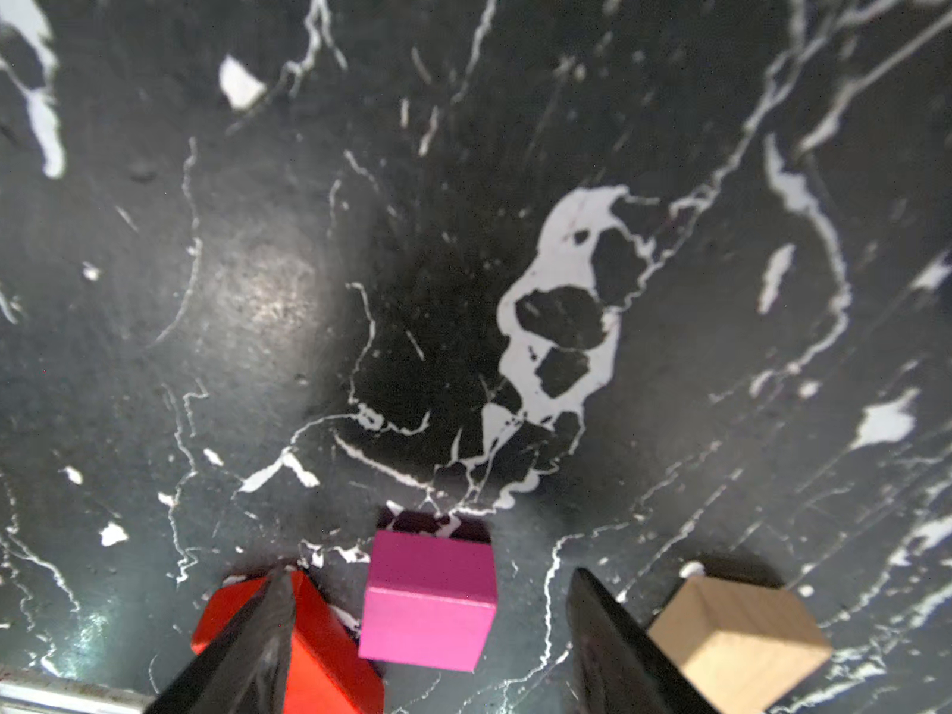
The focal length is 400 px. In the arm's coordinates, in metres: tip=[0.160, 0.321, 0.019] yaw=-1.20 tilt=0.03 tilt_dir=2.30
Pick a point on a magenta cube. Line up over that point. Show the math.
Magenta cube: at (429, 599)
Going straight down, the gripper lands at: (435, 590)
Gap right in the picture ≈ -0.002 m
Gap up in the picture ≈ 0.002 m
Picture right, in the arm's axes = (cos(yaw), sin(yaw)) = (cos(-1.20), sin(-1.20)) = (0.362, -0.932)
Picture up, in the arm's axes = (-sin(yaw), cos(yaw)) = (0.932, 0.362)
Move = gap right · picture right + gap up · picture up = -0.002 · (0.362, -0.932) + 0.002 · (0.932, 0.362) = (0.001, 0.003) m
Target = tip + move = (0.160, 0.321) + (0.001, 0.003) = (0.161, 0.324) m
Distance to move = √(0.001² + 0.003²) = 0.003 m
Lined up before moving (within 0.02 m)? 0.003 < 0.02, so yes
